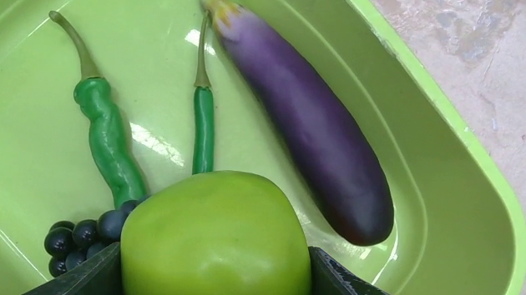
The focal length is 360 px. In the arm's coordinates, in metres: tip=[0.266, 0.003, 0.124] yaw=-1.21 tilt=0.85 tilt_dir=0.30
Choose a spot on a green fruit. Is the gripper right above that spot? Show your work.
Green fruit: pixel (216, 268)
Where the gripper would land: (219, 252)
Gap right in the picture ≈ -0.002 m
Gap up in the picture ≈ 0.001 m
Picture right, in the arm's axes = (cos(yaw), sin(yaw)) = (cos(-1.21), sin(-1.21)) = (0.353, -0.936)
Picture up, in the arm's axes = (-sin(yaw), cos(yaw)) = (0.936, 0.353)
Move = gap right × picture right + gap up × picture up = -0.002 × (0.353, -0.936) + 0.001 × (0.936, 0.353) = (0.000, 0.002) m
Goal = tip + move = (0.266, 0.003) + (0.000, 0.002) = (0.266, 0.005) m
Length of the move = √(0.000² + 0.002²) = 0.002 m
Lined up (within 0.02 m)? 0.002 < 0.02, so yes
